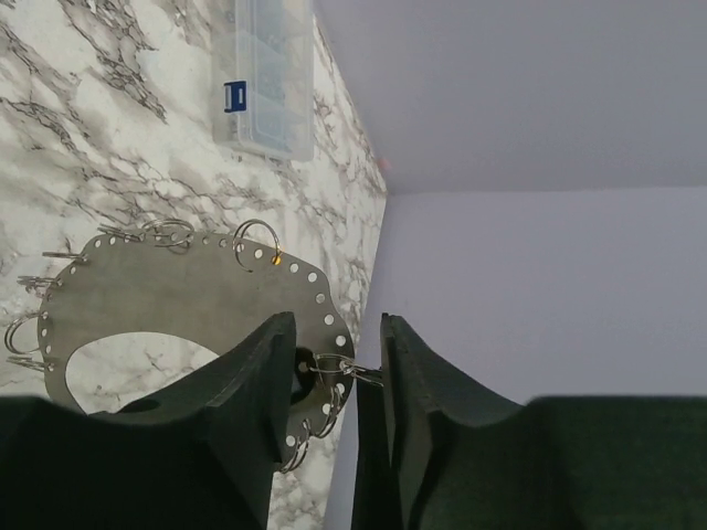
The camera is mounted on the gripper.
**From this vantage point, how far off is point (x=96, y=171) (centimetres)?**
30.6 centimetres

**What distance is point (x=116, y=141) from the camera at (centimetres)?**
31.9 centimetres

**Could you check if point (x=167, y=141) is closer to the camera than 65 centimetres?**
yep

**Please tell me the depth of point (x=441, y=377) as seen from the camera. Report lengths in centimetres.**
9.1 centimetres

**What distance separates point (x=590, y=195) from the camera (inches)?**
33.1 inches

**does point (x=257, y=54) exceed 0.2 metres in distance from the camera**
yep

